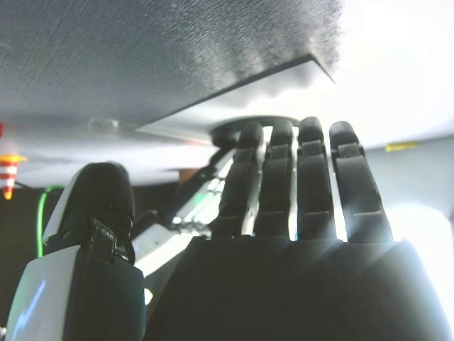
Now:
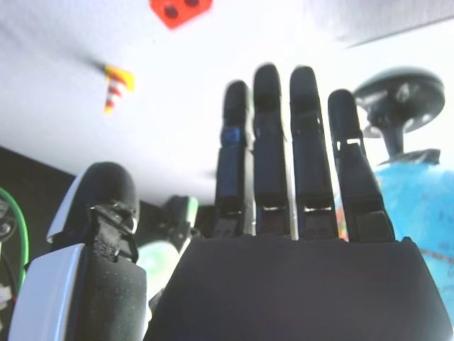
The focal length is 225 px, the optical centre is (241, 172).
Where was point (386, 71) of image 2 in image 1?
[246, 112]
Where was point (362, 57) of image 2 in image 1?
[207, 112]
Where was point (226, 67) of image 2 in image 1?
[86, 139]
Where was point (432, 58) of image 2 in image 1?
[286, 98]
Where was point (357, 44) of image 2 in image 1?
[188, 108]
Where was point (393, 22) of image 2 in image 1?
[205, 91]
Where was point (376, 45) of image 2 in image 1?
[210, 104]
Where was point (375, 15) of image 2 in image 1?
[179, 92]
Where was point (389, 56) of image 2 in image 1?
[235, 106]
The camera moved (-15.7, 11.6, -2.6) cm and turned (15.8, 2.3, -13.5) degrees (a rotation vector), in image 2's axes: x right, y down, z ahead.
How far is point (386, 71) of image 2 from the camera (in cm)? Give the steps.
Same point in image 1: (246, 112)
Lens distortion: too large to triangulate
Depth by eye ≈ 23.9 cm
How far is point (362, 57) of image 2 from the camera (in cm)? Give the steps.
Same point in image 1: (207, 112)
Lens distortion: small
With the camera's turn undone = (207, 112) rotated by (-15.8, -2.3, 13.5) degrees = (207, 168)
Parallax in x = 207 - 362 = -155 px
Pixels from centre = 207 - 241 = -34 px
Depth = (focal length · move right - pixels from centre · move ahead) / parallax = (225 · (-15.7) - (-34) · (-2.6)) / (-155) = (-3532.5 - 88.4) / (-155) = -3620.9 / (-155) = 23.4 cm
